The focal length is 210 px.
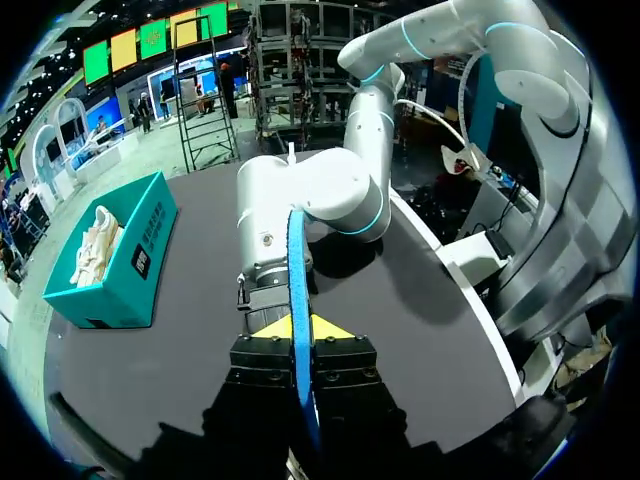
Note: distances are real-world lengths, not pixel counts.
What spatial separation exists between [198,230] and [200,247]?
0.210 ft

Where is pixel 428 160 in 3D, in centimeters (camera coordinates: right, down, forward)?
(168.7, -114.7, 260.4)

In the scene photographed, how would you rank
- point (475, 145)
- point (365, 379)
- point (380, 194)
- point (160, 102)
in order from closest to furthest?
point (365, 379)
point (380, 194)
point (475, 145)
point (160, 102)

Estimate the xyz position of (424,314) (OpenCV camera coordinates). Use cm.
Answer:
(19.9, 13.4, 32.3)

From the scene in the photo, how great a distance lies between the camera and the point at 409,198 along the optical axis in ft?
5.723

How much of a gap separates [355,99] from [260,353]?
0.458 metres

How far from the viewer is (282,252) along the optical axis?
0.246 meters

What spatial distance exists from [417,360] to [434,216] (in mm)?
1520

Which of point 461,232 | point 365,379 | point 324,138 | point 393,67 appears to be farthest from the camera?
point 324,138

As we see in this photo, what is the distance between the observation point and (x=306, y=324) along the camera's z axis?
93mm

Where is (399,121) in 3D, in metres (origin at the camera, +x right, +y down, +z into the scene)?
(1.109, -1.505, 2.243)

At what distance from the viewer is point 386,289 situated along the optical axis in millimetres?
363

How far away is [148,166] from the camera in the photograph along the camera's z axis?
280.9 centimetres

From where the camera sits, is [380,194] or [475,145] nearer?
[380,194]

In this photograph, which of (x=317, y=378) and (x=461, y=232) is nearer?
(x=317, y=378)

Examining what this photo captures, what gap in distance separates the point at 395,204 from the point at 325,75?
194.2cm

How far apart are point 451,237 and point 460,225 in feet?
0.513

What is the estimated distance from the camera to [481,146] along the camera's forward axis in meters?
1.545

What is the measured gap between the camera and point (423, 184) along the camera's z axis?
2063 mm

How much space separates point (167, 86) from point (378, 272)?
7.286 meters

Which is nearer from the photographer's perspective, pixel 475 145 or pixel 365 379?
pixel 365 379

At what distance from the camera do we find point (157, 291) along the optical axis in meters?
0.345

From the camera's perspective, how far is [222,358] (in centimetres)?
27.1
